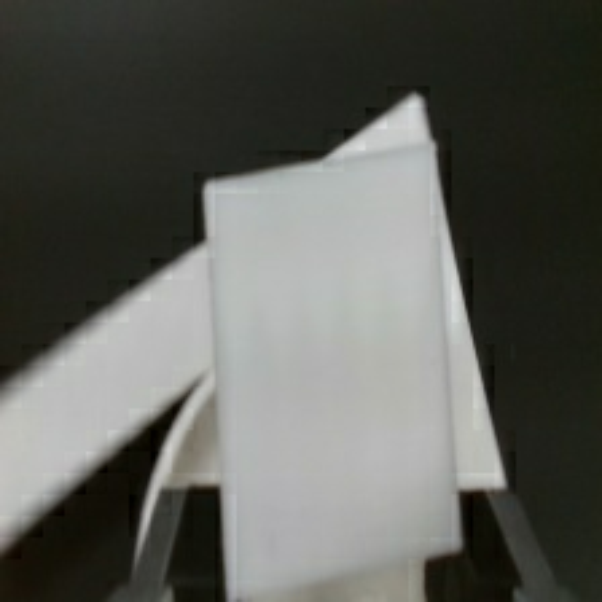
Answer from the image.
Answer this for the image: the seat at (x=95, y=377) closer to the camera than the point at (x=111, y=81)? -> Yes.
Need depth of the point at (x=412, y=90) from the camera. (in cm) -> 16.1 cm.
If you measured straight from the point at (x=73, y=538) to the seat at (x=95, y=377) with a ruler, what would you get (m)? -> 0.052 m.
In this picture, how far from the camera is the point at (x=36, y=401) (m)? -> 0.124 m.
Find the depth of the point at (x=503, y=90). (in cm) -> 16.4 cm.
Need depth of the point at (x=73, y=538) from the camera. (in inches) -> 6.1 in.
